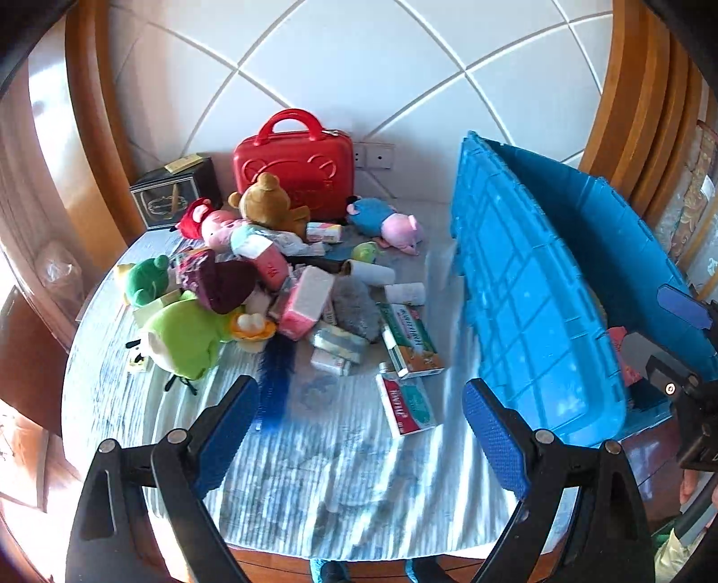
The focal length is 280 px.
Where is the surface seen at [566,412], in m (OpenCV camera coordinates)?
(0.169, 0.089, 0.161)

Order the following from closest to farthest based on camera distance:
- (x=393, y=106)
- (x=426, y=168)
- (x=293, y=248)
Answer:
(x=293, y=248) → (x=393, y=106) → (x=426, y=168)

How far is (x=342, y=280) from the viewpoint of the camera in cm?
47.1

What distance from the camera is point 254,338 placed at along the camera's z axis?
406mm

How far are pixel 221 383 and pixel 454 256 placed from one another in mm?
569

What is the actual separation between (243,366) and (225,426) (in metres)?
0.402

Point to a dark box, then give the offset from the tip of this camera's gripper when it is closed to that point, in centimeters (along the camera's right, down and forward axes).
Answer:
(172, 193), offset (-51.6, -34.0, 46.4)

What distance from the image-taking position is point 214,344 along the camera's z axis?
1.321ft

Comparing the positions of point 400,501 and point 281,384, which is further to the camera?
point 281,384

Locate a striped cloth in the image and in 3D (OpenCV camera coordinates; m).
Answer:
[341, 475], at (-0.024, 0.249, 0.341)

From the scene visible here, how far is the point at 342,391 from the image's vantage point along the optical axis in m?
0.426

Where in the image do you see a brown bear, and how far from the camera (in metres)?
[269, 206], 0.521 metres

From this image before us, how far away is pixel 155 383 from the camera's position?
0.395 m

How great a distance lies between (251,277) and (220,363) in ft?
0.542

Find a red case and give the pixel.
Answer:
(294,166)

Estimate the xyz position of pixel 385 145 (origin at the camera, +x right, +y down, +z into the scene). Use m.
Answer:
(0.075, -0.425, 0.658)

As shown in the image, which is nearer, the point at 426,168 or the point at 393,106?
the point at 393,106

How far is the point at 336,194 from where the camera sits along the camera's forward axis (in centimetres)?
61.4

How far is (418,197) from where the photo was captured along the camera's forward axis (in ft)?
2.564

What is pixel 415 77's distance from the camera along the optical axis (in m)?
0.498

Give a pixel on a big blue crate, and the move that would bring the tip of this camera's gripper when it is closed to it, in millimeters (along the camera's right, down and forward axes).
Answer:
[533,305], offset (176, -32, 104)

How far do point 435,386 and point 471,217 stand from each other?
291 mm

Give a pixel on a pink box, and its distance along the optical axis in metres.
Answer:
[305,305], 0.384 metres
